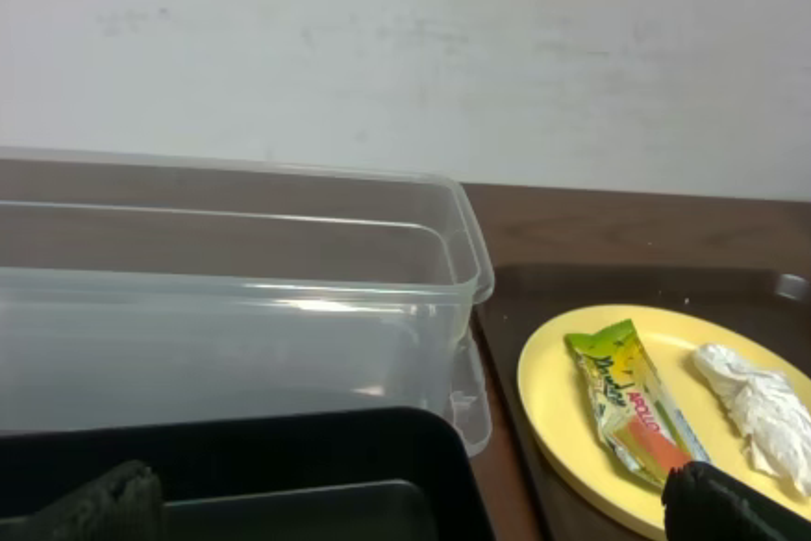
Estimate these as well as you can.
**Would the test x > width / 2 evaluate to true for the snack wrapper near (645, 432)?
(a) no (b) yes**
b

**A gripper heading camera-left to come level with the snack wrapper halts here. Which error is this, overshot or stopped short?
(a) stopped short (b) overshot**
b

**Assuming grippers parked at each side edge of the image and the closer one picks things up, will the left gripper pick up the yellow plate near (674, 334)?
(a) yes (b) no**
b

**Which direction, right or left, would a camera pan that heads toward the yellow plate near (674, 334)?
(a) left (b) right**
b

